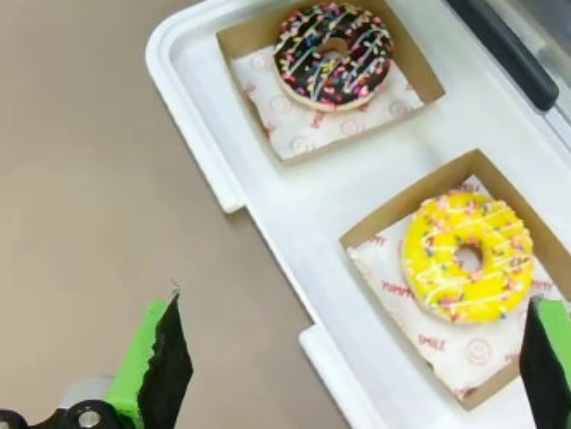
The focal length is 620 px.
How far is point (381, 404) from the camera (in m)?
0.386
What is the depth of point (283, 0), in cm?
52.2
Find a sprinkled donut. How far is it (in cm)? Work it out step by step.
Position in the image: (335, 50)
Edges: (275, 56), (391, 56)
Size in pixels = 391 − 275 = 116 px
Actual size ≈ 9.1 cm
Depth = focal length × actual size ÷ size in pixels = 620 × 9.1 ÷ 116 = 48.6 cm
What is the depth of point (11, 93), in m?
0.485
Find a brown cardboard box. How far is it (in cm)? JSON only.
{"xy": [559, 265], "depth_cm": 42.1}
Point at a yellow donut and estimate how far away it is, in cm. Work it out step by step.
Position in the image: (456, 222)
Edges: (403, 256), (530, 256)
Size in pixels = 530 − 403 = 127 px
Actual size ≈ 8.9 cm
Depth = focal length × actual size ÷ size in pixels = 620 × 8.9 ÷ 127 = 43.4 cm
